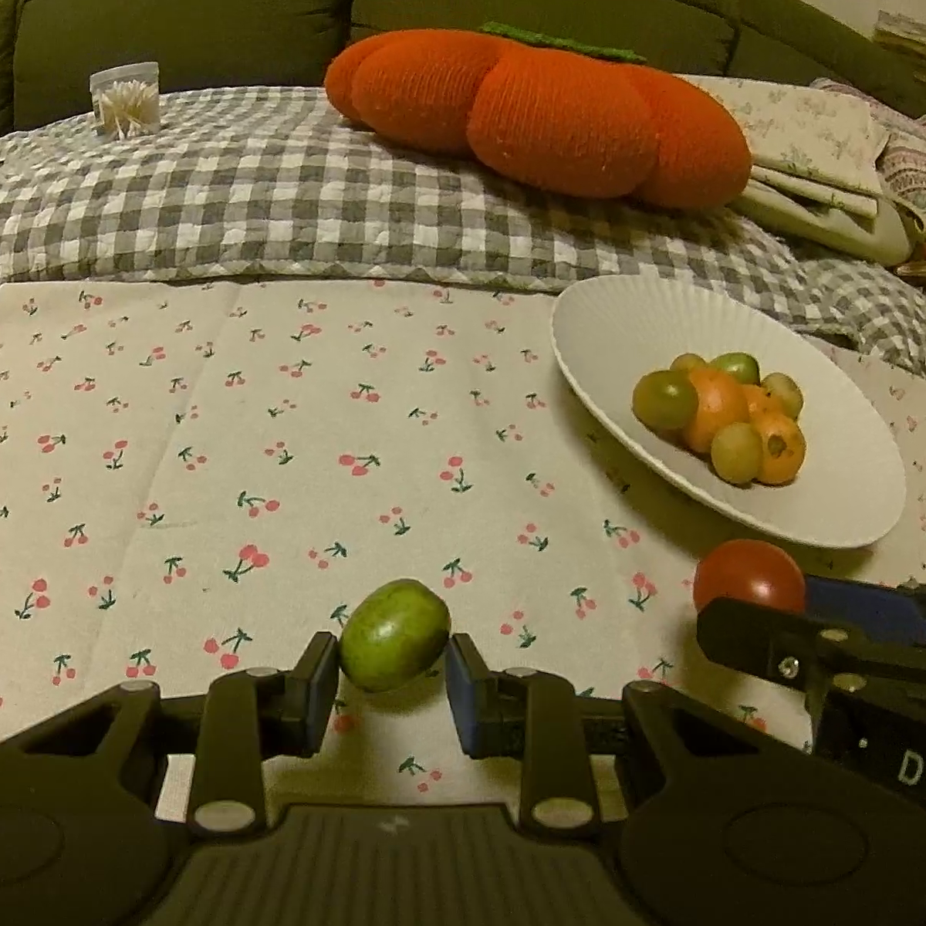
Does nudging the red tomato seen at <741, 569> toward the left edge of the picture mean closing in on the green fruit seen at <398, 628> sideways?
yes
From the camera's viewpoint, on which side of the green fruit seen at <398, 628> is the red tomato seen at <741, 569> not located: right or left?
left
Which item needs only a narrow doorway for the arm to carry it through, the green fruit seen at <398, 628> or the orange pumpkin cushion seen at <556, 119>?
the green fruit
